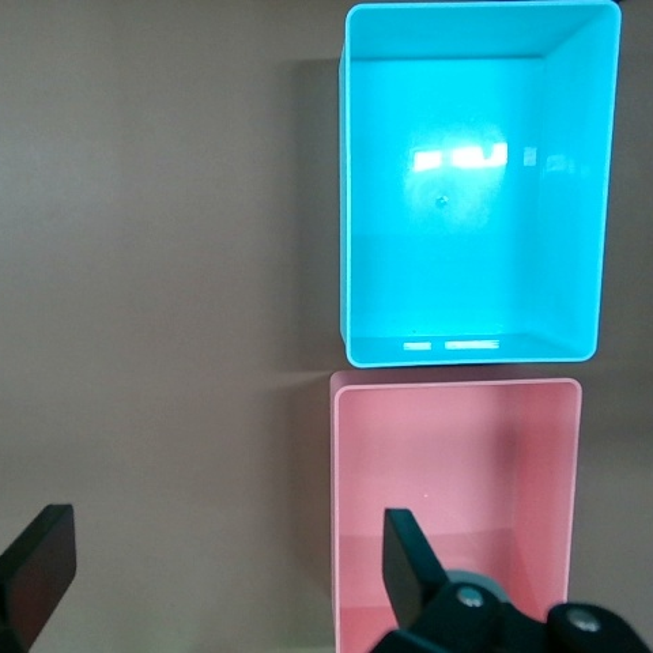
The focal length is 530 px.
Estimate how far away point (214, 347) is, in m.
0.59
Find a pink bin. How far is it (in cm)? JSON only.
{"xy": [455, 505], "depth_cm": 62.2}
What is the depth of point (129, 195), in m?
0.57
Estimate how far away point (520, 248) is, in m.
0.58
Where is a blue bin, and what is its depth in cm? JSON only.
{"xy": [476, 177], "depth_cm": 57.0}
